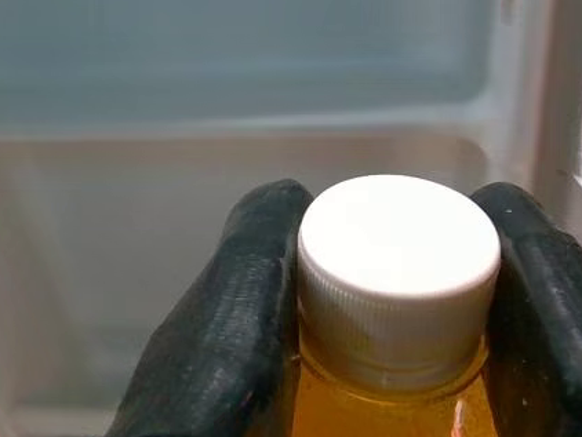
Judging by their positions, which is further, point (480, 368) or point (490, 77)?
point (490, 77)

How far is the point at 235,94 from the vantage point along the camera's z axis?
0.31 meters

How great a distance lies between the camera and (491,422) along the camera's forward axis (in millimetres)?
78

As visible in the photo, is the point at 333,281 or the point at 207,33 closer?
the point at 333,281

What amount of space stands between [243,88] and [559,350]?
273 millimetres

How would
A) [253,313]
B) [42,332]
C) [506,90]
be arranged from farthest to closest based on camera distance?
[42,332] > [506,90] > [253,313]

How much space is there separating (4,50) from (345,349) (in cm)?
35.1

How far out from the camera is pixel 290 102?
0.969 ft

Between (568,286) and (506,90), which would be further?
(506,90)

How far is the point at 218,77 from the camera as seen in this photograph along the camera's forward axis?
0.32 meters

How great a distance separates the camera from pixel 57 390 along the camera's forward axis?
1.586 feet

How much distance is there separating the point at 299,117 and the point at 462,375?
8.77 inches

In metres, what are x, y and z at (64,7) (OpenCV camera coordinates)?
(-0.132, -0.123, 0.327)

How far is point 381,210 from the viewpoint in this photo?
0.261 ft

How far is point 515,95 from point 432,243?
0.20 metres

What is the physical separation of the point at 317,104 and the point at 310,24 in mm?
51

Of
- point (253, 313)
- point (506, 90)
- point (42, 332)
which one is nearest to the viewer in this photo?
point (253, 313)

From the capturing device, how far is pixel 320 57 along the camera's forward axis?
31.1 centimetres

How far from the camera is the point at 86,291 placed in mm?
477

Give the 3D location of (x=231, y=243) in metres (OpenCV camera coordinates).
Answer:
(-0.008, 0.003, 0.075)

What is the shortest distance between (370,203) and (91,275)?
422mm

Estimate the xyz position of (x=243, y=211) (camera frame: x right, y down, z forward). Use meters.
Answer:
(-0.007, -0.001, 0.085)

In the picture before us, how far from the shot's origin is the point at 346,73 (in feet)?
1.01
